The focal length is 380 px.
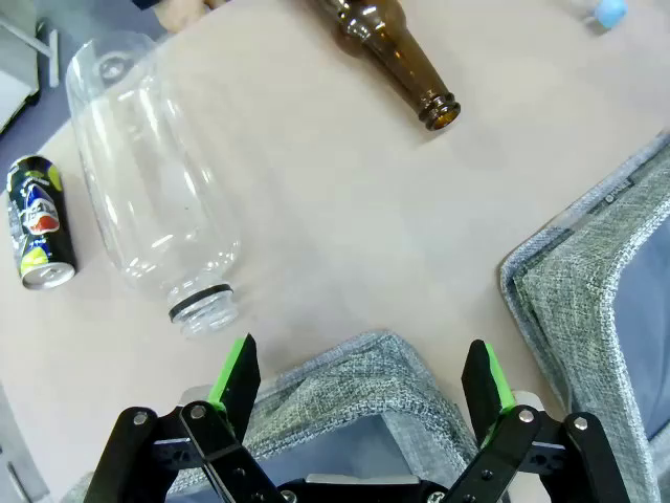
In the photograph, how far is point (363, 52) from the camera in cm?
25.3

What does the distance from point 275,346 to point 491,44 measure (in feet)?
0.89

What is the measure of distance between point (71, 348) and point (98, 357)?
3.6 centimetres

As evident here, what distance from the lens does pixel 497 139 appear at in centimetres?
23.5

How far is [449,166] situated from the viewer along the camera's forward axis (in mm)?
239

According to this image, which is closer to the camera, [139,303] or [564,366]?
[564,366]

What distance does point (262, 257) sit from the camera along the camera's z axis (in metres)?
0.25

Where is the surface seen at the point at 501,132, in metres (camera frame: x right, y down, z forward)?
(0.115, -0.086, 0.235)

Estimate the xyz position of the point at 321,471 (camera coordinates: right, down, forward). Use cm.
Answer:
(-0.9, 14.6, 23.1)

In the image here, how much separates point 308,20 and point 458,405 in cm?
30.4

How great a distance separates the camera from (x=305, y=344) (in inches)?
9.58

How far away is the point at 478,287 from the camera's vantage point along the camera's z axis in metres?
0.23

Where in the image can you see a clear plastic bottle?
(157,188)

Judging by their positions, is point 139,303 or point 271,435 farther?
point 139,303

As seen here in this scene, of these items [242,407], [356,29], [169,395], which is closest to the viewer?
[242,407]

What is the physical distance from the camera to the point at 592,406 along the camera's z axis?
0.462 ft

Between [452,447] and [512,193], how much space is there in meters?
0.17

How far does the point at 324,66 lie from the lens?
10.12 inches
